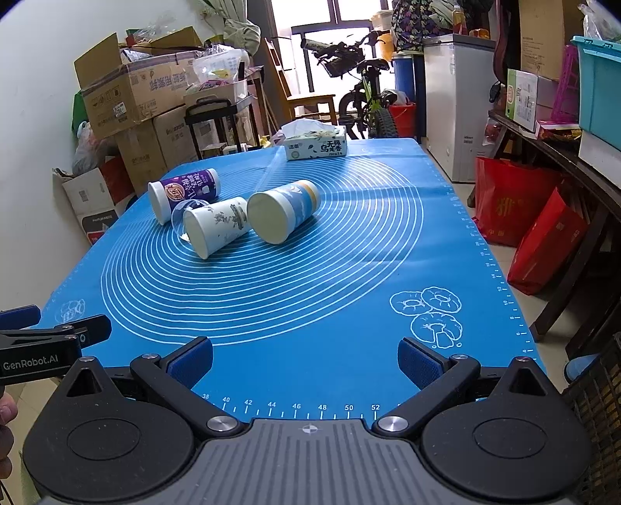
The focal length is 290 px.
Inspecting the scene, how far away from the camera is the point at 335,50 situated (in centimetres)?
115.0

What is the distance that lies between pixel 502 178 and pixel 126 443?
117.1 centimetres

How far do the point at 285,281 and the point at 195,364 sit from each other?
0.21m

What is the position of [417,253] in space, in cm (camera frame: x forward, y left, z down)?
(32.0, -12.4, -2.4)

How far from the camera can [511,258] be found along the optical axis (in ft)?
3.06

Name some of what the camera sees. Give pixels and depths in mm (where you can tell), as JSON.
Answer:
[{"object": "white tissue box", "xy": [316, 144], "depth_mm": 582}, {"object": "orange band", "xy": [312, 194]}, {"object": "purple-and-white paper cup", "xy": [184, 192], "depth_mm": 455}, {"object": "blue silicone baking mat", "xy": [311, 295], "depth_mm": 293}, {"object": "clear plastic cup", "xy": [181, 218]}]

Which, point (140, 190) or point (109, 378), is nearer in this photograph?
point (109, 378)

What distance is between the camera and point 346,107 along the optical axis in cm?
164.2

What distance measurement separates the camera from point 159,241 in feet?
1.42

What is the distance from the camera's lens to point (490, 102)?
3.393 ft

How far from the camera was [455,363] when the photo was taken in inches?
3.38

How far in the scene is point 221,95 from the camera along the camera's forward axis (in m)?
0.84

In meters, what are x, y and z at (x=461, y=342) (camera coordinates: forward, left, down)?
(0.223, -0.131, 0.059)

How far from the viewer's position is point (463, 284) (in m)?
0.27

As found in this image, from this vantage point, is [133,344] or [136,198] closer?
[133,344]

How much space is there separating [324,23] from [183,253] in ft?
10.21

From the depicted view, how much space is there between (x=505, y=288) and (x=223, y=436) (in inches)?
11.94
